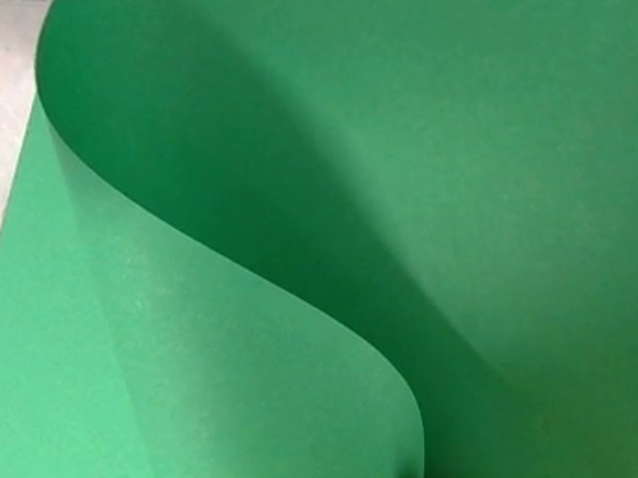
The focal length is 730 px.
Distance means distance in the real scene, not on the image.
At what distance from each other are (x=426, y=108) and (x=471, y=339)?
26 millimetres

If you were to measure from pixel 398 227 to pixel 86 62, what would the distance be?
47mm

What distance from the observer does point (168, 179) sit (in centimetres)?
9.6

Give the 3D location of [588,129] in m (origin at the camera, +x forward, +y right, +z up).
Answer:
(0.067, 0.026, 0.010)

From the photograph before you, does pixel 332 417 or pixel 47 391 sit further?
pixel 47 391

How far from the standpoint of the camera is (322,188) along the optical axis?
8.5 cm

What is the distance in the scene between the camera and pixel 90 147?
0.102m

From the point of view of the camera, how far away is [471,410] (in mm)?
82

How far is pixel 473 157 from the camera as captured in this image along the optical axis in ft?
0.243

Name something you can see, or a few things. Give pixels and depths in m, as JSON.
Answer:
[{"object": "sheet", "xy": [568, 138], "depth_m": 0.069}]

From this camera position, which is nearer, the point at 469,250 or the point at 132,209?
the point at 469,250

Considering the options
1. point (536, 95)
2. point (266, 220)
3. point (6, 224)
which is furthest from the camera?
point (6, 224)

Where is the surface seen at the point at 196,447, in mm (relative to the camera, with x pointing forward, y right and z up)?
(107, -17, -30)

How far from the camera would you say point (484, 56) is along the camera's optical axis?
0.071 m

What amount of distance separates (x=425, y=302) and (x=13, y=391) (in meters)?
0.088

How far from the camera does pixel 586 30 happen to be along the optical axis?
6.5 cm

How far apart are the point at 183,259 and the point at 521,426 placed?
48 mm

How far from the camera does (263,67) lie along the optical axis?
8.4 cm
